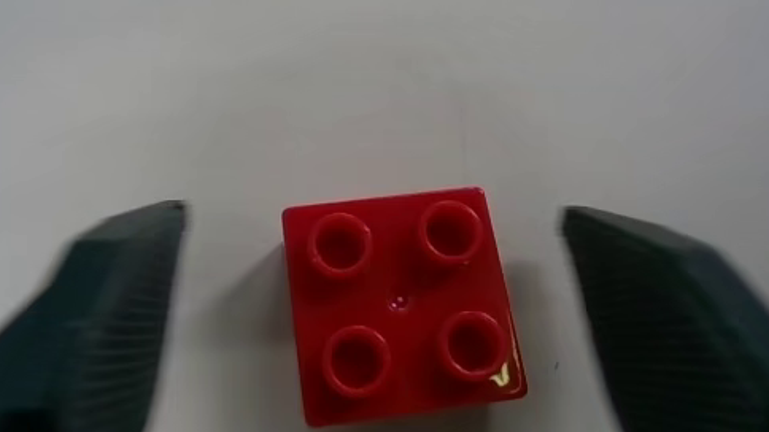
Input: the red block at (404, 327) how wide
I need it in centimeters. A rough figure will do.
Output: About 3 centimeters, judging by the image.
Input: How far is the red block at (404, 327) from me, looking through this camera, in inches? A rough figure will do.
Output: The camera is 4 inches from the red block at (404, 327).
